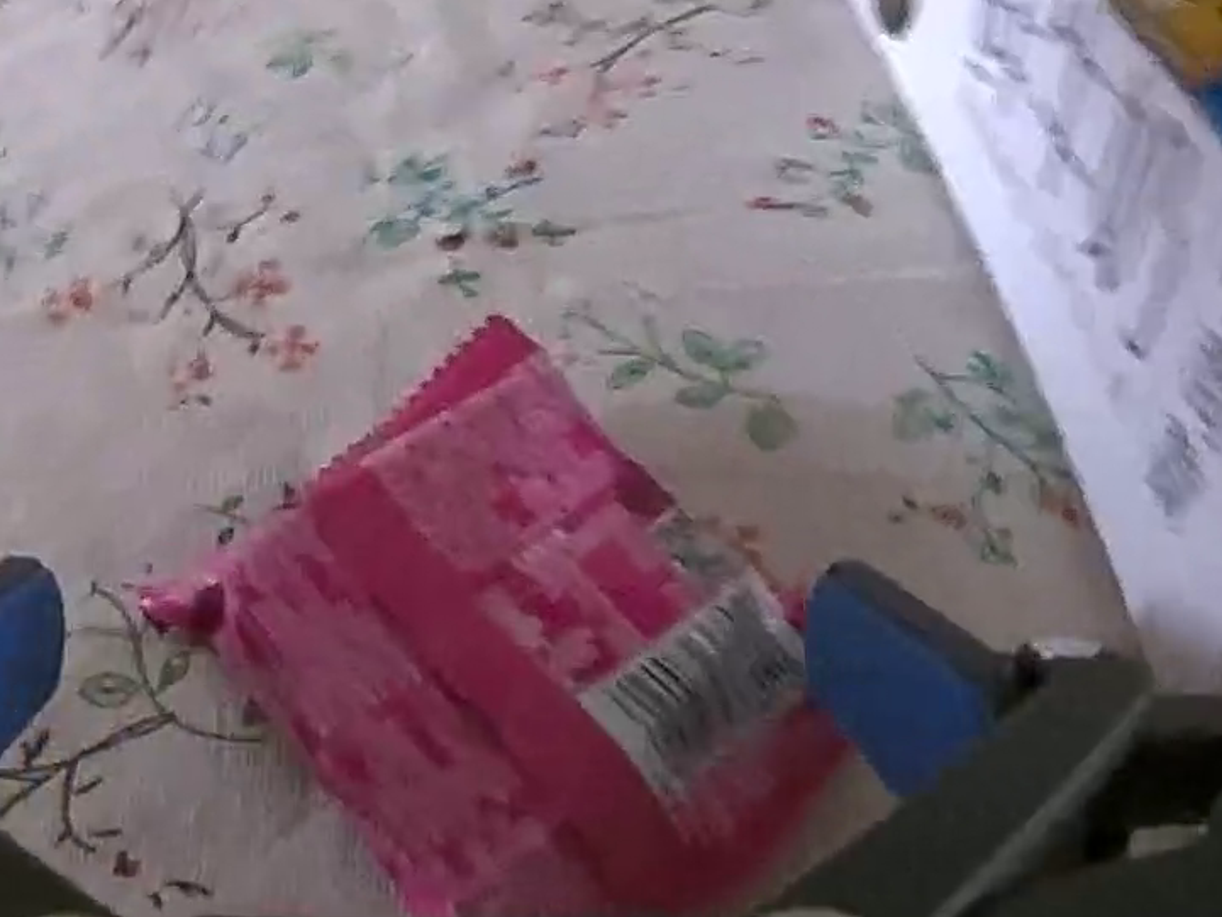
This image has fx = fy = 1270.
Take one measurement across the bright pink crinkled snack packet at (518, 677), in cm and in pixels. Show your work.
True span ≈ 4.9 cm
Opposite edges: (357, 819), (693, 524)
Apparent span = √((693 − 357)² + (819 − 524)²) = 447 px
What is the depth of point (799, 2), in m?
0.302
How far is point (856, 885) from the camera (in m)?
0.060
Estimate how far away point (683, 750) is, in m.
0.124
